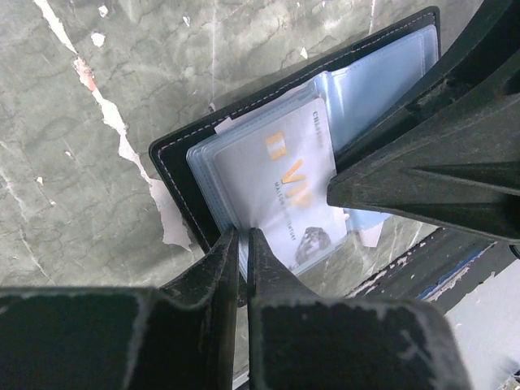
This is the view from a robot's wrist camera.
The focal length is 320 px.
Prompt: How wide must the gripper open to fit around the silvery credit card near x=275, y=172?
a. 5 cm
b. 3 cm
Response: a

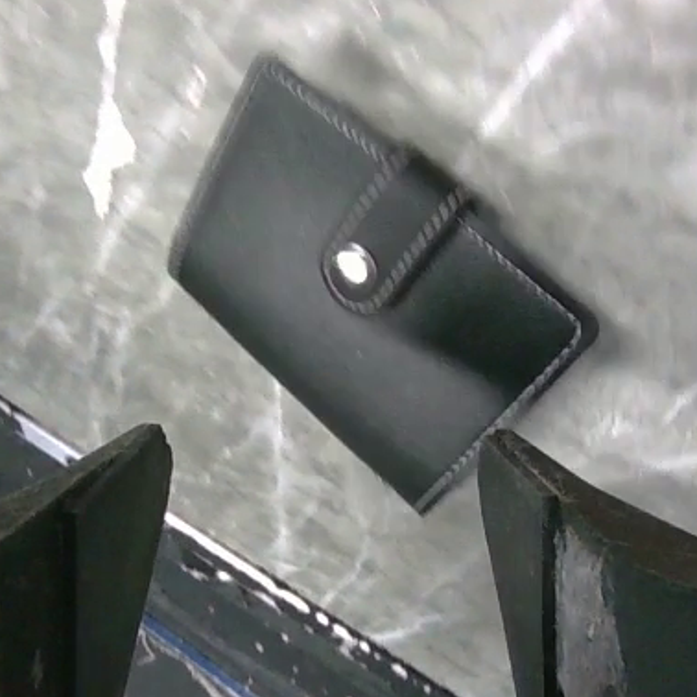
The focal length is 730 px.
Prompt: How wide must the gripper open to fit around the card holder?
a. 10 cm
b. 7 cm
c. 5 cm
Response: a

